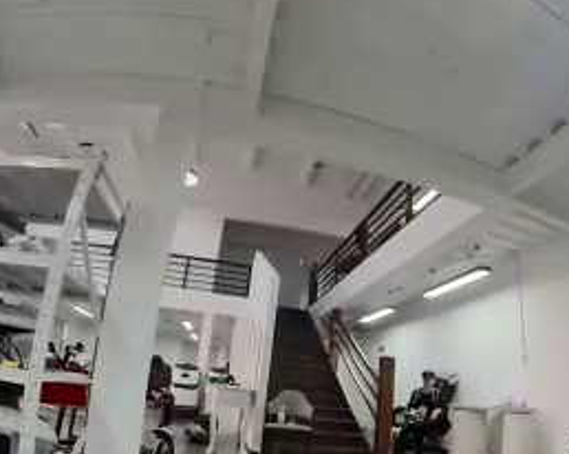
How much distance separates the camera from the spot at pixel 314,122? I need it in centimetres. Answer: Around 211.8 cm.
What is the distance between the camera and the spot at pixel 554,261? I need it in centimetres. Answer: Looks like 289.6 cm.
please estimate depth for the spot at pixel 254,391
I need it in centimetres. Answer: I'd say 307.0 cm.
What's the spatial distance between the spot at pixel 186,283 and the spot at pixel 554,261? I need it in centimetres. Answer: Roughly 622.6 cm.
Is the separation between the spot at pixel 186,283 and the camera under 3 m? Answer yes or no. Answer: No
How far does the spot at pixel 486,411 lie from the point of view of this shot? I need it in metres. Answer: About 2.893 m.
